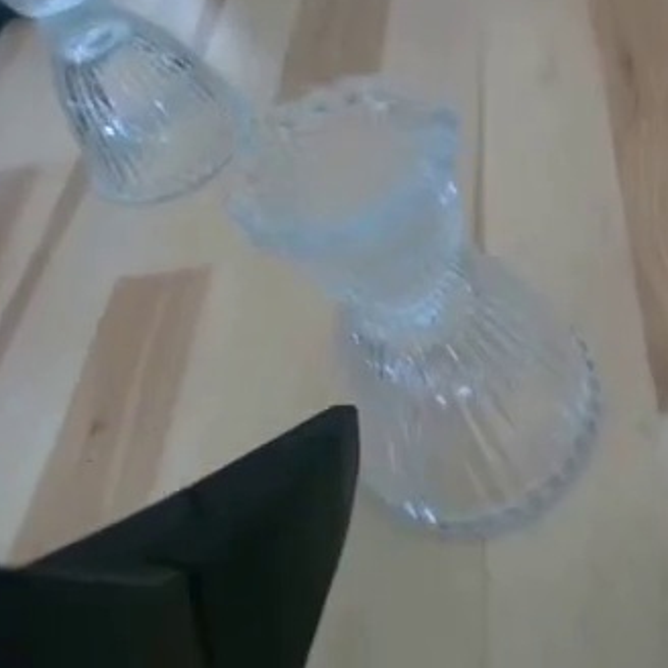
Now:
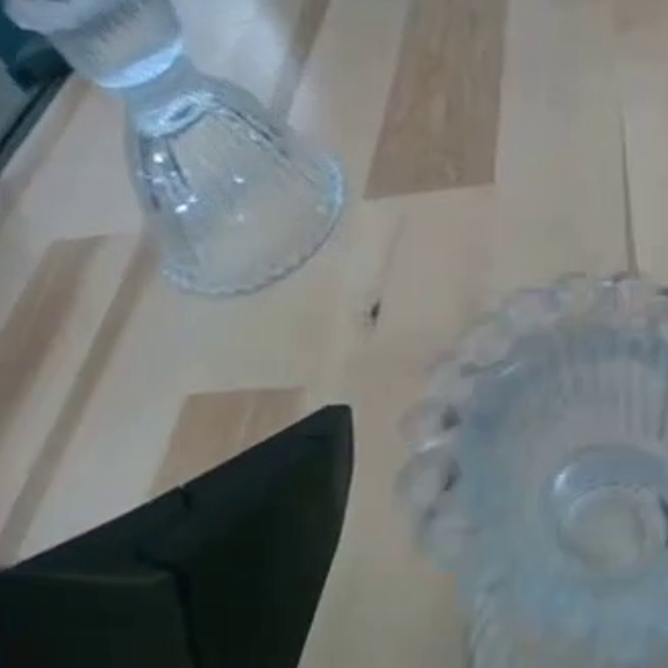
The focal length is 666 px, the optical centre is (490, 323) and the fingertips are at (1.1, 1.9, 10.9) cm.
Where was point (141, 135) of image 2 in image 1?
[65, 62]
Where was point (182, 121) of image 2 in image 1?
[101, 48]
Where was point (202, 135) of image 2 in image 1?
[121, 63]
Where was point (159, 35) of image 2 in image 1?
out of view
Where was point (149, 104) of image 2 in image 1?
[70, 33]
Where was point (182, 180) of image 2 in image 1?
[106, 104]
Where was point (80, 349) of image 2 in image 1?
[17, 269]
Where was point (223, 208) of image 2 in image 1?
[145, 129]
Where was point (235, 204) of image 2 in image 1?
[156, 126]
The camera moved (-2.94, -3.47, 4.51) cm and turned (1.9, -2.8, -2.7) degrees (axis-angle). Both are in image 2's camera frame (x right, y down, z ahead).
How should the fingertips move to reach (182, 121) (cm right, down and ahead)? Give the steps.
Match in image 1: (101, 48)
Lens distortion: small
With the camera's turn undone = (101, 48) rotated by (-1.9, 2.8, 2.7) degrees = (160, 64)
Shift in y = 64 - 121 = -57 px
Pixels from centre = 64 - 323 = -259 px
Depth = (focal length * move down - pixels from centre * move ahead) / shift = (666 * (-3.47) - (-259) * 4.51) / (-57) = (-2311.02 - (-1168.09)) / (-57) = -1142.93 / (-57) = 20.1 cm
Right of the camera = (x - centre x) * depth / focal length = (182 - 490) * 20.1 / 666 = -9.3 cm
Down from the camera = (y - centre y) * depth / focal length = (121 - 323) * 20.1 / 666 = -6.1 cm
From the fingertips = (right, down, depth) - fingertips = (-9.3, -6.1, 20.1) - (1.1, 1.9, 10.9) = (-10.4, -8.0, 9.2) cm
Between the fingers? no
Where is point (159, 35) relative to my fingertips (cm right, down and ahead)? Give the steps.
Match in image 1: out of view, so can't triangulate
Depth by eye: about 16.7 cm
Right of the camera = (x - centre x) * depth / focal length = (159 - 490) * 16.7 / 666 = -8.3 cm
Down from the camera = (y - centre y) * depth / focal length = (35 - 323) * 16.7 / 666 = -7.2 cm
From the fingertips = (right, down, depth) - fingertips = (-8.3, -7.2, 16.7) - (1.1, 1.9, 10.9) = (-9.4, -9.1, 5.8) cm
Between the fingers? no
